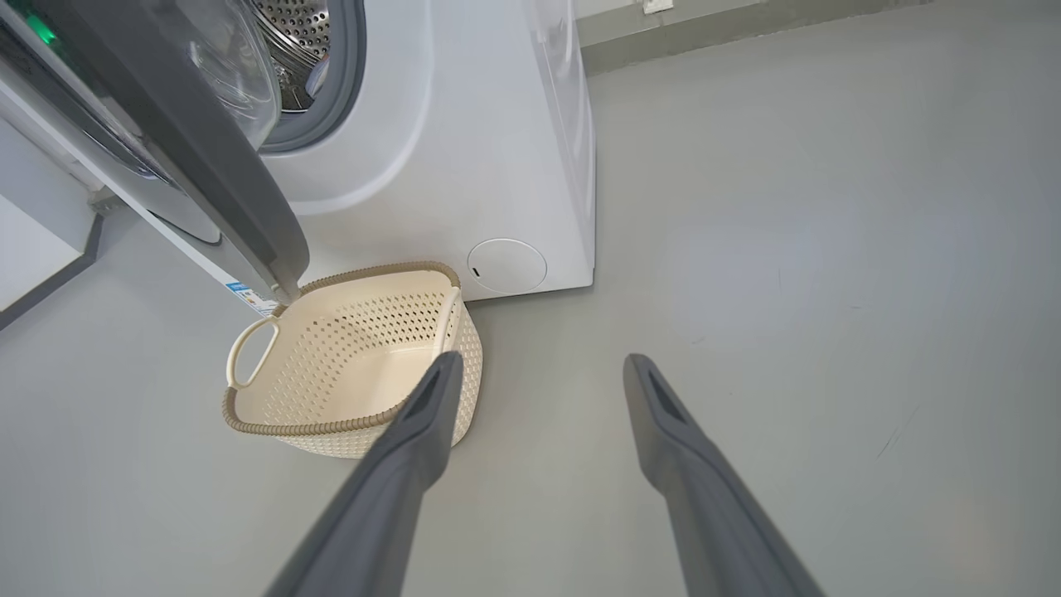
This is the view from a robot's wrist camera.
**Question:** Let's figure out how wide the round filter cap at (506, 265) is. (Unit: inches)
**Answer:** roughly 4.1 inches

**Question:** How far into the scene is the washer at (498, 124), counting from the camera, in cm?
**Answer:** roughly 38.9 centimetres

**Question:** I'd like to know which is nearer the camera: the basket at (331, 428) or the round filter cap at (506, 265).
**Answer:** the basket

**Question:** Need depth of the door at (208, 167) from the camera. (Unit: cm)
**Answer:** roughly 18.0 centimetres

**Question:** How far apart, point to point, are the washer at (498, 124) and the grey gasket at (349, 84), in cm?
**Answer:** roughly 15.2 centimetres

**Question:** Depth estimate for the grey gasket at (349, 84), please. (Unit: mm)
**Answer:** roughly 392 millimetres

